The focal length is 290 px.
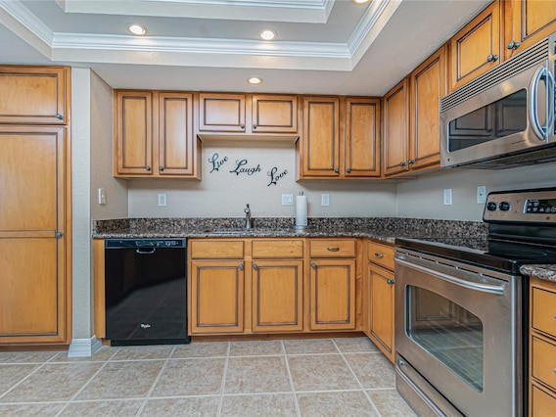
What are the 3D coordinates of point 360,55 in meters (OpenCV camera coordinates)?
(0.55, -1.03, 1.95)

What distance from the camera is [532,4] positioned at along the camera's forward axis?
1.24 m

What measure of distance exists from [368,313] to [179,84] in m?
2.35

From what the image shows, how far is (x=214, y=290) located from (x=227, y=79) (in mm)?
1655

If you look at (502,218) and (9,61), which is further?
(9,61)

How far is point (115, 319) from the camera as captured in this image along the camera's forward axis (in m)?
2.19

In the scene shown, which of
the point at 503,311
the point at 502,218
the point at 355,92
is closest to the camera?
the point at 503,311

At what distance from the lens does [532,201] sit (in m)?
1.43

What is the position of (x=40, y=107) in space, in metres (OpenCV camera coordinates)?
(-1.71, -0.73, 2.06)

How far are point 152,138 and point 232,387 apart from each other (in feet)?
6.56

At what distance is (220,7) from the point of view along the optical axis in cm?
176

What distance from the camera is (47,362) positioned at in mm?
1991

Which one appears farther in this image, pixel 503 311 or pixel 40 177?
pixel 40 177

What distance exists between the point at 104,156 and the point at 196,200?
85 cm

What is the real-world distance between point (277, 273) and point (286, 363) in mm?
635

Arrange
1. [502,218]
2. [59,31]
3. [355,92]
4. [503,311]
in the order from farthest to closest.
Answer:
1. [355,92]
2. [59,31]
3. [502,218]
4. [503,311]

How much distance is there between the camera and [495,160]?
4.86 feet

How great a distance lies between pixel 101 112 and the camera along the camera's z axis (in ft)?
7.45

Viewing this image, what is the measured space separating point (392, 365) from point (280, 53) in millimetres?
2303

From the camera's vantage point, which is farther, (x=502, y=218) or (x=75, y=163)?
(x=75, y=163)

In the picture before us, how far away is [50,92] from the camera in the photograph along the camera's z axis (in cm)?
207

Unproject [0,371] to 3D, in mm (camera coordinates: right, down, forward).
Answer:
(-1822, 1069, 1879)

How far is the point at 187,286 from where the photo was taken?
2248 mm
